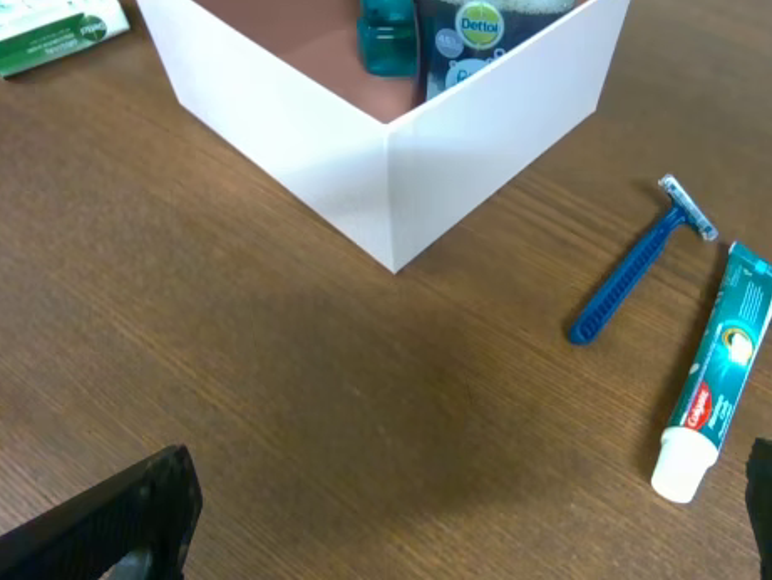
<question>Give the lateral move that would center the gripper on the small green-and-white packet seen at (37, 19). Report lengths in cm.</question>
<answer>left by 27.2 centimeters</answer>
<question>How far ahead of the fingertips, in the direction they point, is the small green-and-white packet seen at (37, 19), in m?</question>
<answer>0.308 meters</answer>
